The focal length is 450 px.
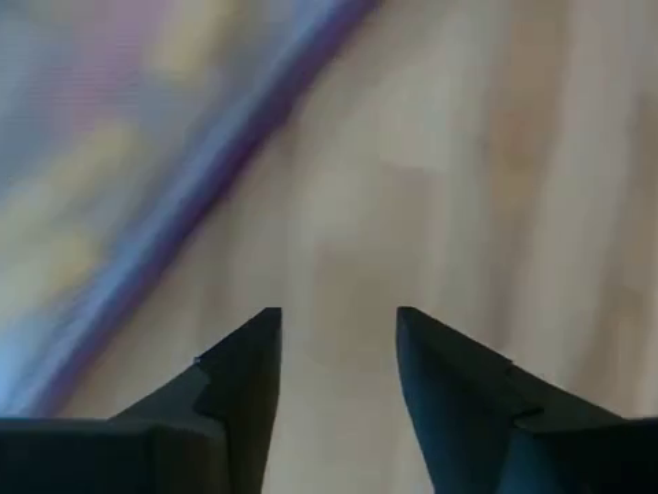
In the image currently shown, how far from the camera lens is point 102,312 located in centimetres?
16.6

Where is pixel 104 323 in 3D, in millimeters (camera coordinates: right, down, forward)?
(-88, 30, 167)

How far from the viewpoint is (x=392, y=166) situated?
18.3cm

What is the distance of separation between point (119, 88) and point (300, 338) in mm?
125

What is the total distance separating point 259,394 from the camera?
7.4 cm

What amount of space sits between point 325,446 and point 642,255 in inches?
5.80

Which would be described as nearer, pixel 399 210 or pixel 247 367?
pixel 247 367

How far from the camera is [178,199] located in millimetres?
165

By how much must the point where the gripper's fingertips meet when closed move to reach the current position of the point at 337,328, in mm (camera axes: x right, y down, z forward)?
(2, 13, 70)

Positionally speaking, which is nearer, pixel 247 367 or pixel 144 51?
pixel 247 367

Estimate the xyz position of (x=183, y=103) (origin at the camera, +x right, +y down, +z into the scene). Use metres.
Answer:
(-0.059, -0.058, 0.176)

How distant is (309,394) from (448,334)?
0.103m

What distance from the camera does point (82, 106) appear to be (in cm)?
17.1

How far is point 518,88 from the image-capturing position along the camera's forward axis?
0.609ft

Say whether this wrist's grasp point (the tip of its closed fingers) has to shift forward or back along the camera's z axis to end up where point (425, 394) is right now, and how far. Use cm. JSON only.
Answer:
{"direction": "back", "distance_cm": 2.2}

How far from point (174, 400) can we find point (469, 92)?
0.556 ft

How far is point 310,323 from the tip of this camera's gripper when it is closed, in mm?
71

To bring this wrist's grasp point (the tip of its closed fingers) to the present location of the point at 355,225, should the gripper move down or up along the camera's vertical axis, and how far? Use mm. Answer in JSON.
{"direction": "up", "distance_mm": 29}

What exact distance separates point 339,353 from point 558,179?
11.2cm

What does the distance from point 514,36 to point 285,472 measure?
199 mm

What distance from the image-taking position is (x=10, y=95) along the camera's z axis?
0.166 m

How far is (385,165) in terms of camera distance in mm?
183

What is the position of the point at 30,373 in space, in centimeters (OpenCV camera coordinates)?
(-11.7, 5.0, 16.4)

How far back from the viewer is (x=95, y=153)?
0.171 m

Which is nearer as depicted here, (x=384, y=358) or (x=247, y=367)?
(x=247, y=367)
